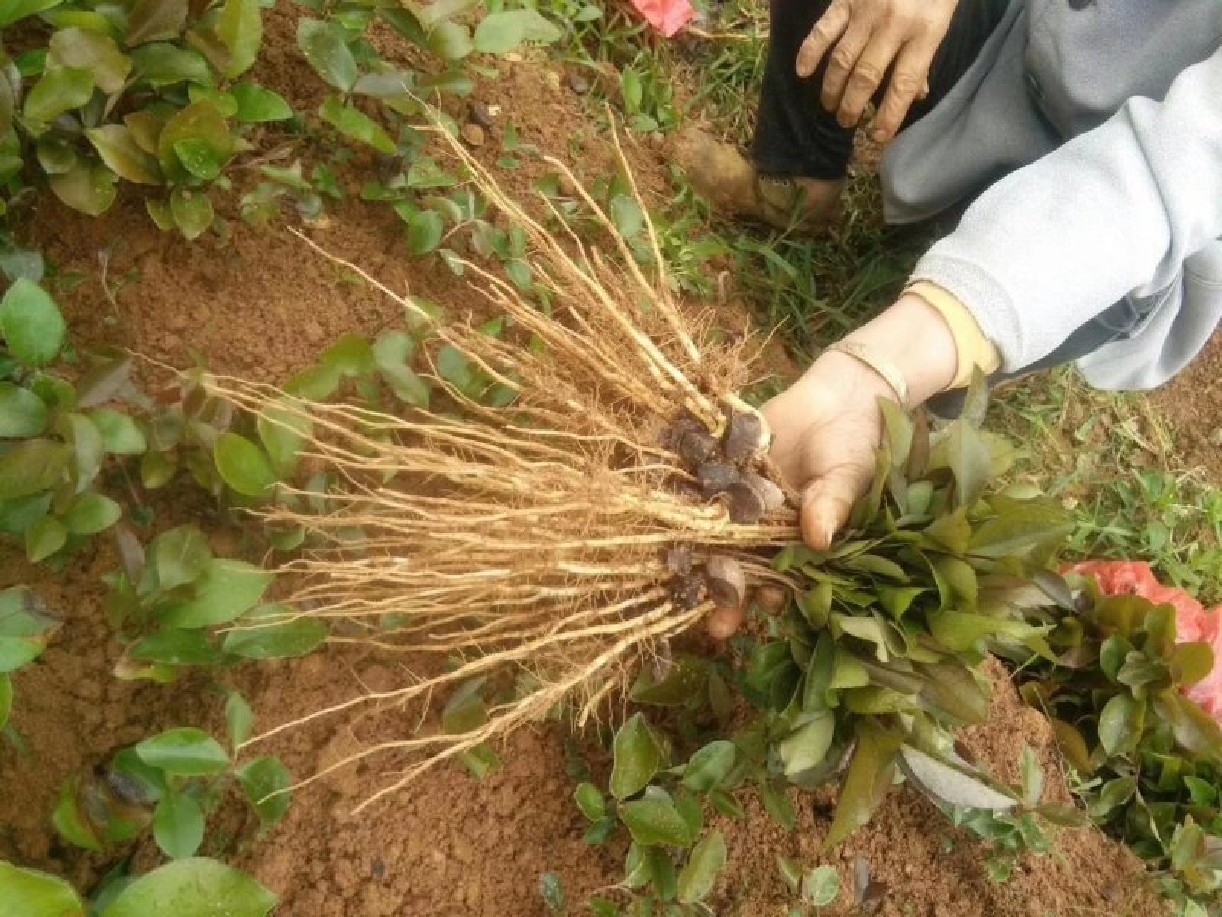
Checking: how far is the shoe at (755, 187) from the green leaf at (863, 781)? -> The distance is about 60.5 cm.
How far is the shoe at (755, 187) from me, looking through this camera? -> 114.0 cm from the camera.
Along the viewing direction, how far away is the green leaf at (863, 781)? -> Depth: 72.0 cm.
